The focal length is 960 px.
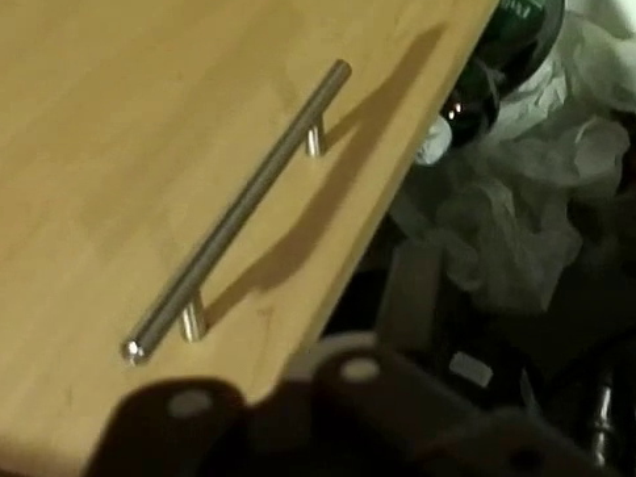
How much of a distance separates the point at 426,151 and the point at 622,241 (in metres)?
0.348

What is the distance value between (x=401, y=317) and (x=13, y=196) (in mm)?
360

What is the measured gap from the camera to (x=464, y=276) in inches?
30.89

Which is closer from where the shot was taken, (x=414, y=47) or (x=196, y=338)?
(x=196, y=338)

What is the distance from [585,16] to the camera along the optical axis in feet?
2.709

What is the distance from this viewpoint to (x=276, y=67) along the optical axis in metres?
0.538

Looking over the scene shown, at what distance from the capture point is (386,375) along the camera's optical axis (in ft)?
0.382

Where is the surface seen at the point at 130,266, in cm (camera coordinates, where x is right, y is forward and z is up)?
(-7.6, 43.3, -1.1)

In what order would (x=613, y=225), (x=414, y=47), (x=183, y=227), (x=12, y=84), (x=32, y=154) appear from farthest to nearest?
(x=613, y=225)
(x=414, y=47)
(x=12, y=84)
(x=32, y=154)
(x=183, y=227)

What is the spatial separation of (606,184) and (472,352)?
0.702 feet

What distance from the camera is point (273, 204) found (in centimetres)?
46.1

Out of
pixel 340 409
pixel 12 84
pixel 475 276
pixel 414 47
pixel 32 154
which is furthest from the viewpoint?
pixel 475 276

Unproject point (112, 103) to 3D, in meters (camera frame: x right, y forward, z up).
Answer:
(-0.100, 0.510, 0.068)

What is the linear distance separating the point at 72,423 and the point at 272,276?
9.8cm

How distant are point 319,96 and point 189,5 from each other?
5.51 inches

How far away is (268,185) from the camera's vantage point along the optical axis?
0.438 metres

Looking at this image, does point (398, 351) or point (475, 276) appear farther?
point (475, 276)

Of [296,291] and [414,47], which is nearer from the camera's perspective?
[296,291]

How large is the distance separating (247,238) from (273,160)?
3.6 centimetres

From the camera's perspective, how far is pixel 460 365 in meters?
0.730

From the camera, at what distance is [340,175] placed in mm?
477

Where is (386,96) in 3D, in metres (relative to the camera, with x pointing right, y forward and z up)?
(0.037, 0.523, 0.077)

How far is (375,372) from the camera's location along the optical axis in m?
0.117
